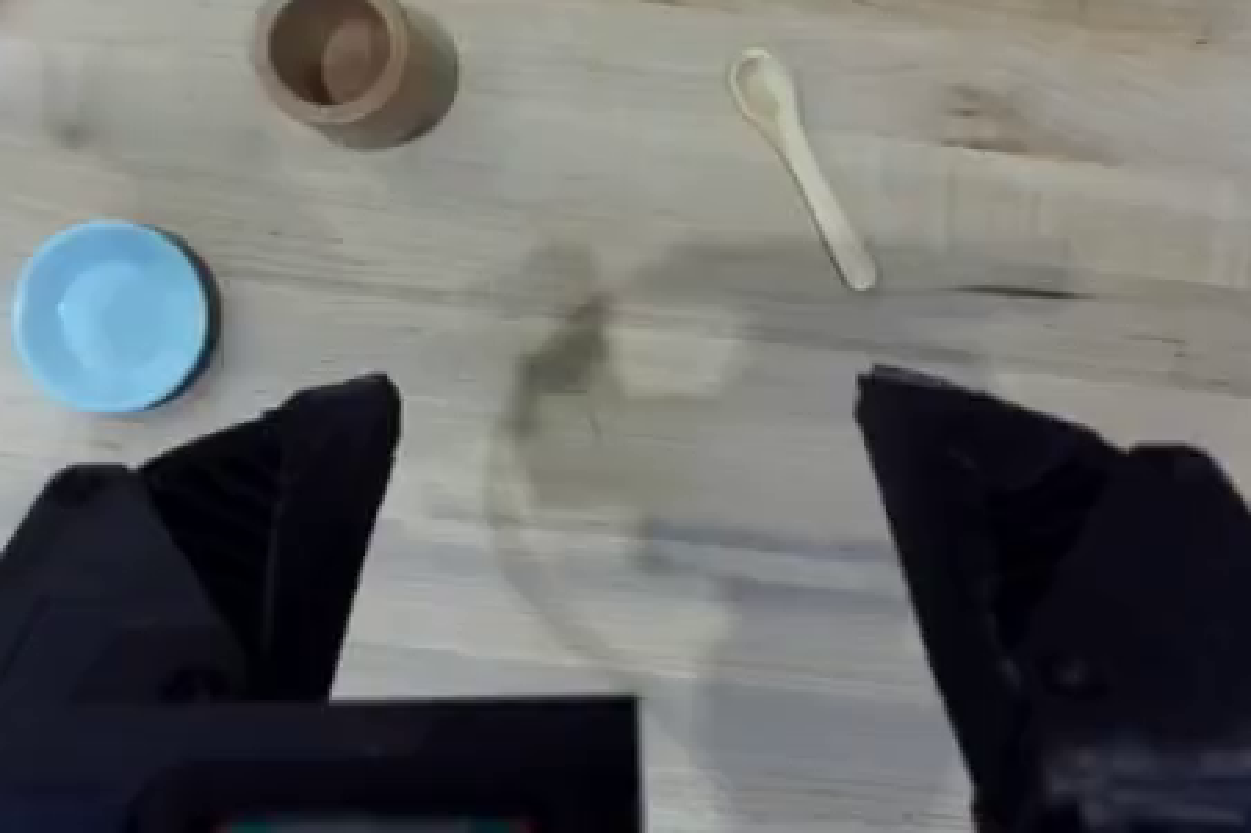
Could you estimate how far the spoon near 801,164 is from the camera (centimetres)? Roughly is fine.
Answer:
42 centimetres.
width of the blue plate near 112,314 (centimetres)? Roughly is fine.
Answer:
8 centimetres.
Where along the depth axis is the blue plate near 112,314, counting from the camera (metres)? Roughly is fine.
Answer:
0.42 metres.
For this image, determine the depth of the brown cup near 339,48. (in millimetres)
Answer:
409 millimetres.
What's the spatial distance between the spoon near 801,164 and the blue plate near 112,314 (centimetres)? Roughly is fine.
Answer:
29 centimetres.
